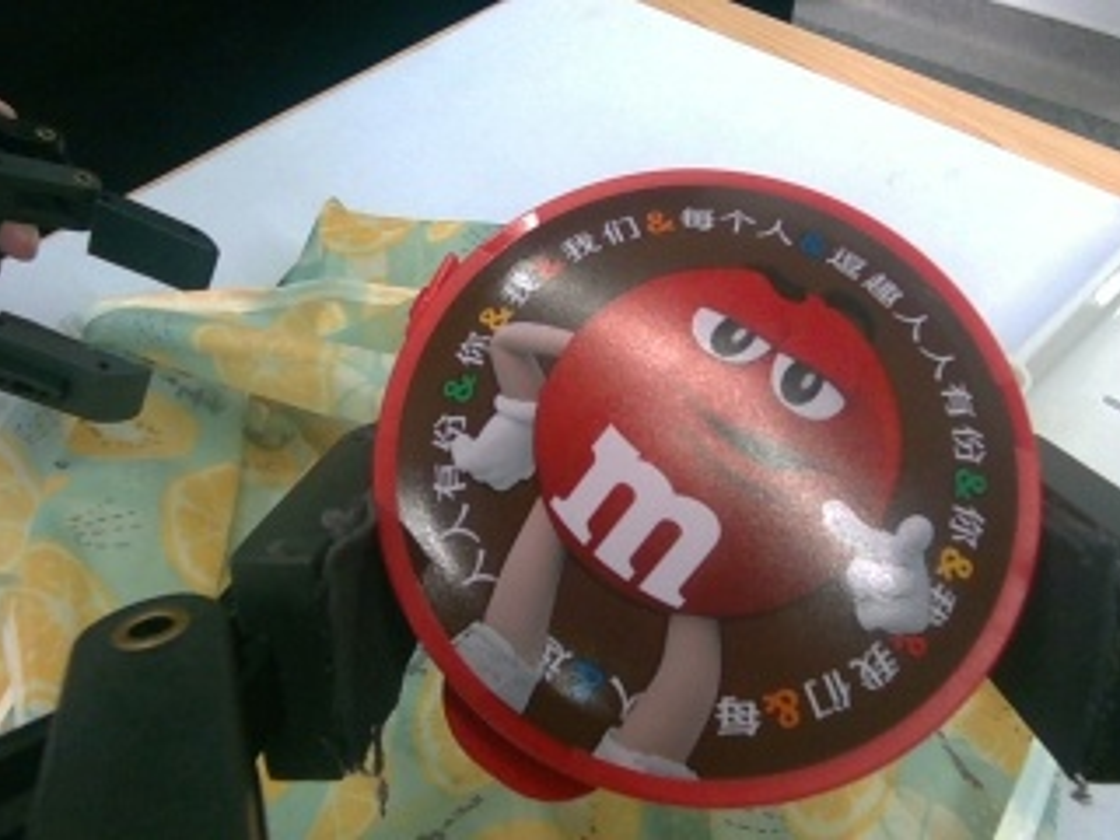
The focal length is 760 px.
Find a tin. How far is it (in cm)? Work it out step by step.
Pixel: (705, 481)
Edges: (376, 490), (1037, 490)
Size in the image = 1037 - 376 = 661 px
Real size: about 6.4 cm
Distance = focal length * real size / size in the image = 760 * 6.4 / 661 = 7.4 cm
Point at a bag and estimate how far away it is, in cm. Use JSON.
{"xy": [103, 509], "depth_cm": 21.4}
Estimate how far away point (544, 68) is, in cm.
43.9
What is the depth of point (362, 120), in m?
0.424
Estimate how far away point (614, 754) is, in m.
0.068
